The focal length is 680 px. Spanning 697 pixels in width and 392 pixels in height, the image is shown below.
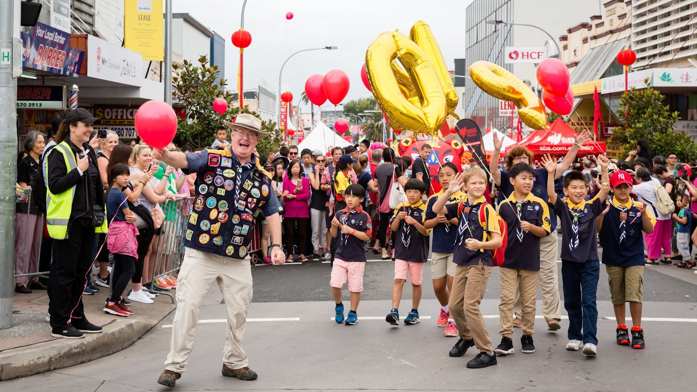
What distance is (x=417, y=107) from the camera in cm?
655

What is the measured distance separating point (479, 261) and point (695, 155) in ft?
49.5

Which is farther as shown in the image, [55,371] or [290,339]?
[290,339]

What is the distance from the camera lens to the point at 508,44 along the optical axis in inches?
2290

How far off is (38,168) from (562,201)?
492cm

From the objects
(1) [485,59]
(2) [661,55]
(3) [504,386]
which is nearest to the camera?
(3) [504,386]

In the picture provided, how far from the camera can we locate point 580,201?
647 cm

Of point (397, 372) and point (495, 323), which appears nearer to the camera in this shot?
point (397, 372)

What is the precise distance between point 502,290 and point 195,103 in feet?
34.1

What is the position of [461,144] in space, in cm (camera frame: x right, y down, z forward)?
(225, -102, 1343)

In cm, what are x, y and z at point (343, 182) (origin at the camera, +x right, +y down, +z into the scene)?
(-8, -23, 1151)

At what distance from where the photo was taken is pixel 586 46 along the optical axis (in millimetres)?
38719

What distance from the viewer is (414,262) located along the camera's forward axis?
7.44 metres

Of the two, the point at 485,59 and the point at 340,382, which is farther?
the point at 485,59

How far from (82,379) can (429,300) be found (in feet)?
15.3

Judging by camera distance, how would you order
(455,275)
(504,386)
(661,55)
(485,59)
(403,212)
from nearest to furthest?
(504,386)
(455,275)
(403,212)
(661,55)
(485,59)

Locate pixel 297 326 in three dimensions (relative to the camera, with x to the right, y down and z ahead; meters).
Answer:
(-0.55, 1.41, 7.33)

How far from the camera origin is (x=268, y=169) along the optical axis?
1195 cm

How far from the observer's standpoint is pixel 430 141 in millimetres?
10070

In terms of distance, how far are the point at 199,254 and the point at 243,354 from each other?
34.6 inches

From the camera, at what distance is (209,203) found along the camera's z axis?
528 centimetres

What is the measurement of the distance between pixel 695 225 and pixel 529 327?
23.3ft

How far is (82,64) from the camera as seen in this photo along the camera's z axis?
1302cm
